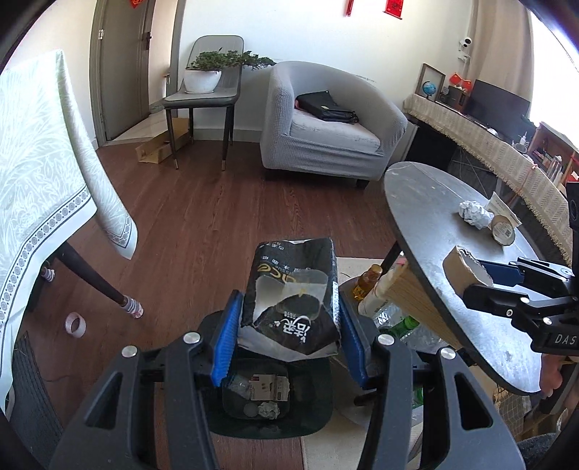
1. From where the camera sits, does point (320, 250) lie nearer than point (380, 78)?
Yes
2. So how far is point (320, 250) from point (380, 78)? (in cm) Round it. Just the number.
174
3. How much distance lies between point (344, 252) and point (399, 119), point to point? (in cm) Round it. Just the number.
73
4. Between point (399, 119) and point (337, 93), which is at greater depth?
point (337, 93)
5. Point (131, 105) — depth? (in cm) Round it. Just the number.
155
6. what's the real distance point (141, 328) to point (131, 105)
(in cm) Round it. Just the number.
228
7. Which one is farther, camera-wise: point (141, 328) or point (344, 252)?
point (344, 252)
